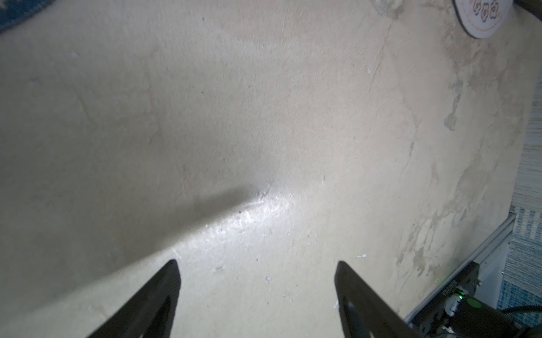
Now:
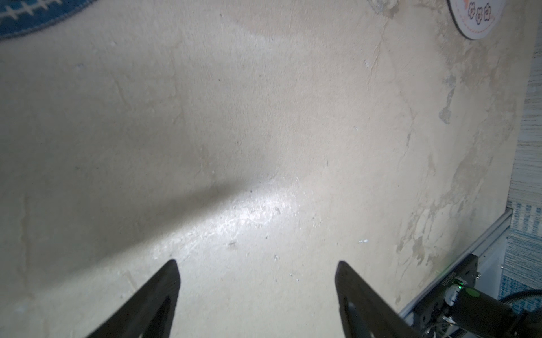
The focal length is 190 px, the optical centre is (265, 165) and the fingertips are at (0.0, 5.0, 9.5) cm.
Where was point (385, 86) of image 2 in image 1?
[387, 93]
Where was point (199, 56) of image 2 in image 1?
[178, 66]
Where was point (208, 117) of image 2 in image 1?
[189, 134]
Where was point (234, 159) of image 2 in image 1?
[220, 179]
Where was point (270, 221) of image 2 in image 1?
[262, 242]
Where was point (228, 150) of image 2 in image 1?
[213, 169]
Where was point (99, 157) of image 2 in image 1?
[62, 183]
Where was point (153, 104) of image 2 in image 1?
[125, 121]
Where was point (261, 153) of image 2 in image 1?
[251, 170]
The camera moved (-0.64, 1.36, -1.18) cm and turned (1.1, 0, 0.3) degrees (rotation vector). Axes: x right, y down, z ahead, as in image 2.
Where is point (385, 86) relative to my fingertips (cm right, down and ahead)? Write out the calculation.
In image 1: (387, 93)
Lens distortion: small, but non-square pixels can throw off triangulation
Estimated depth ≈ 17.9 cm
Right of the camera ≈ 11.3 cm
Down from the camera ≈ -7.0 cm
Offset = (right, down, depth) - fingertips = (11.3, -7.0, 17.9) - (0.0, 5.0, 9.5) = (11.3, -12.0, 8.4) cm
Between the fingers? no
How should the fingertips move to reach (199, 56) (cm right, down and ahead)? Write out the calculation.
In image 1: (178, 66)
Lens distortion: small
Without the rotation = (178, 66) rotated by (-1.1, 0, -0.3) degrees = (178, 71)
Disparity in x = 178 - 199 = -21 px
Pixels from centre = 178 - 265 = -87 px
Depth = (focal length × move right - pixels from centre × move ahead) / disparity = (190 × (-0.64) - (-87) × (-1.18)) / (-21) = (-121.6 - 102.66) / (-21) = -224.26 / (-21) = 10.7 cm
Right of the camera ≈ -3.7 cm
Down from the camera ≈ -5.8 cm
Offset = (right, down, depth) - fingertips = (-3.7, -5.8, 10.7) - (0.0, 5.0, 9.5) = (-3.7, -10.8, 1.2) cm
Between the fingers? no
